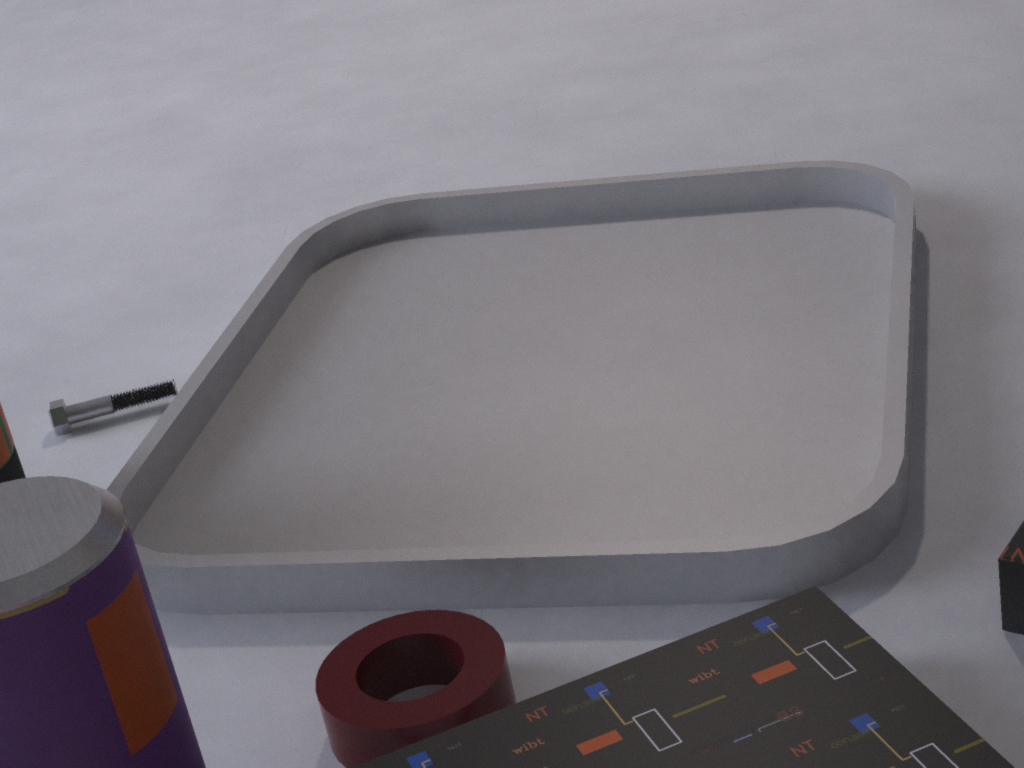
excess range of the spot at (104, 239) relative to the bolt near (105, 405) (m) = 0.194
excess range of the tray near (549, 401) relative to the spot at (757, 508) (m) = 0.091
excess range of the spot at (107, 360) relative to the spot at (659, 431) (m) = 0.146
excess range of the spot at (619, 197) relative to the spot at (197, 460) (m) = 0.138
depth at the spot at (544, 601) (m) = 0.571
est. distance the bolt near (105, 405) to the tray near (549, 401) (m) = 0.187
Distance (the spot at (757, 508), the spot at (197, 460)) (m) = 0.223
